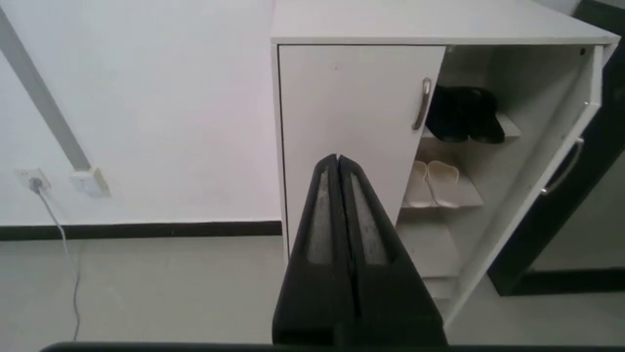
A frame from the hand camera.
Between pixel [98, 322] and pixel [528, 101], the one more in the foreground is pixel [528, 101].
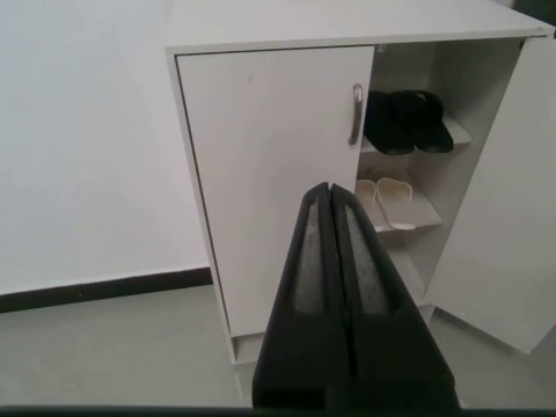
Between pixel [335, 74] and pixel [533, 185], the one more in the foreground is pixel [335, 74].
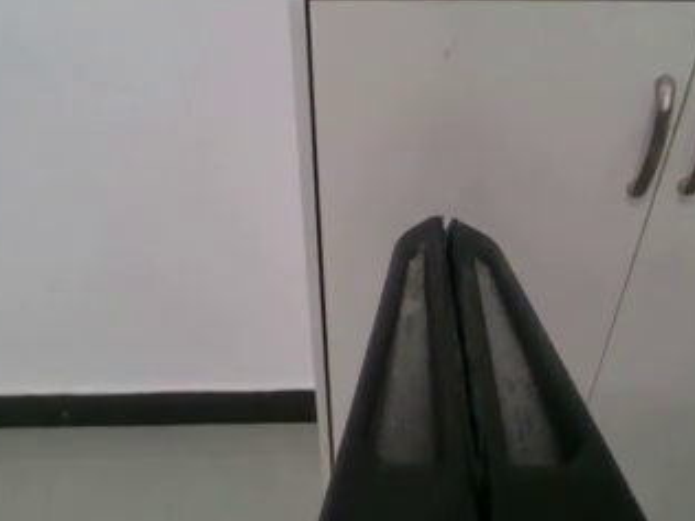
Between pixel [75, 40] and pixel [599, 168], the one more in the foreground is pixel [599, 168].
